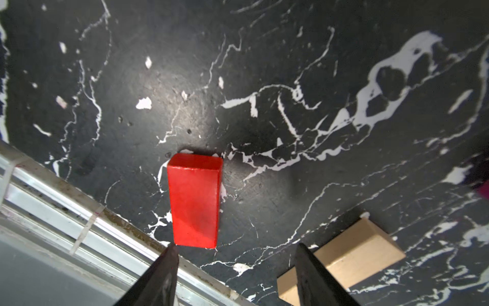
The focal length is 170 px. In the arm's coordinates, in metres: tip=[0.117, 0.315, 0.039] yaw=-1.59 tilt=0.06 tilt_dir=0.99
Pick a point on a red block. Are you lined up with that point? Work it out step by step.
Red block: at (194, 171)
Spot straight below the gripper: (240, 212)
Error right in the image ≈ -0.025 m
Error up in the image ≈ 0.040 m
Image right, in the arm's axes = (cos(yaw), sin(yaw)) = (cos(-1.59), sin(-1.59)) = (-0.019, -1.000)
Image up, in the arm's axes = (-sin(yaw), cos(yaw)) = (1.000, -0.019)
Move = error right * image right + error up * image up = -0.025 * (-0.019, -1.000) + 0.040 * (1.000, -0.019) = (0.040, 0.024) m
Target = tip + move = (0.117, 0.315) + (0.040, 0.024) = (0.157, 0.339) m
Length of the move = sqrt(0.040^2 + 0.024^2) = 0.047 m
Lined up (within 0.02 m)? 0.047 >= 0.02, so no
